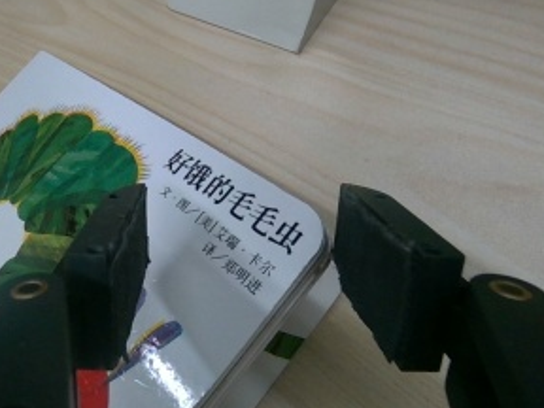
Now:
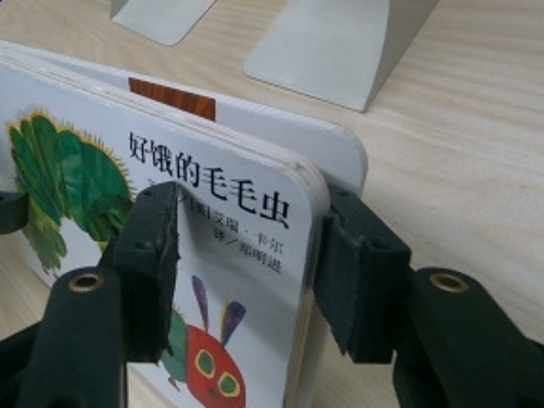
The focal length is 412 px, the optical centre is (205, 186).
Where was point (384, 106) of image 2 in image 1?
[320, 47]
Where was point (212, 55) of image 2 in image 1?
out of view
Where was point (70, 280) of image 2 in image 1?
on the gripper
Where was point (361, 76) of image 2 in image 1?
[297, 13]
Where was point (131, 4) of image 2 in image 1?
out of view
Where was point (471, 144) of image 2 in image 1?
[410, 90]
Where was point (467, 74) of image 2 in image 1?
[409, 15]
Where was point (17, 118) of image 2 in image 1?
moved
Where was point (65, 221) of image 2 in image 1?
moved
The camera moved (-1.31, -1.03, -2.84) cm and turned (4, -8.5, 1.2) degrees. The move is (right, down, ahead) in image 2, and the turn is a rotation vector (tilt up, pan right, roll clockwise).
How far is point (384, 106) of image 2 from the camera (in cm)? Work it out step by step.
Same point in image 1: (320, 47)
Lens distortion: small
With the camera's turn undone = (320, 47) rotated by (-4, 8.5, -1.2) degrees = (383, 69)
Parallax in y = 69 − 106 = -37 px
Pixels from centre = 69 − 186 = -117 px
Depth = (focal length × move down − pixels from centre × move ahead) ÷ parallax = (412 × (-1.03) − (-117) × (-2.84)) ÷ (-37) = (-424.36 − 332.28) ÷ (-37) = -756.64 ÷ (-37) = 20.4 cm
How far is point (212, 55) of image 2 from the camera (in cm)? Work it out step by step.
Same point in image 1: out of view, so can't triangulate
Depth by eye ≈ 27.2 cm
